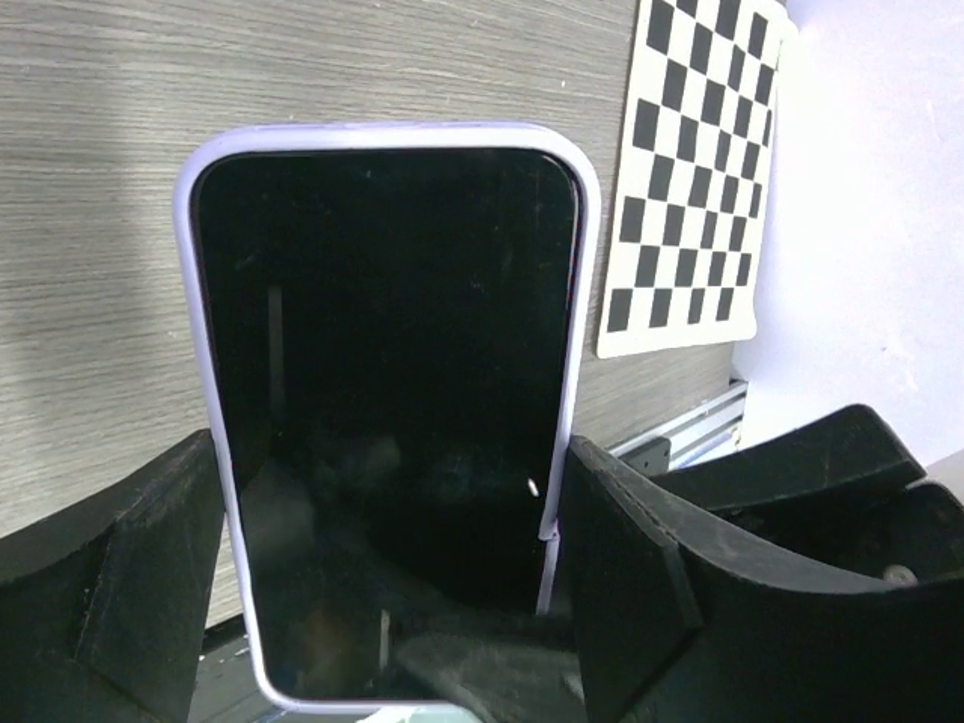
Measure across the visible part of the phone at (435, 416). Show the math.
True size ≈ 7.3 cm
Opposite edges: (209, 422), (571, 414)
Apparent size = √((571 - 209)² + (422 - 414)²) = 362 px
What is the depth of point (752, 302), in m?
0.75
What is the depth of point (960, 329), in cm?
63.0
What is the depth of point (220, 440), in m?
0.13
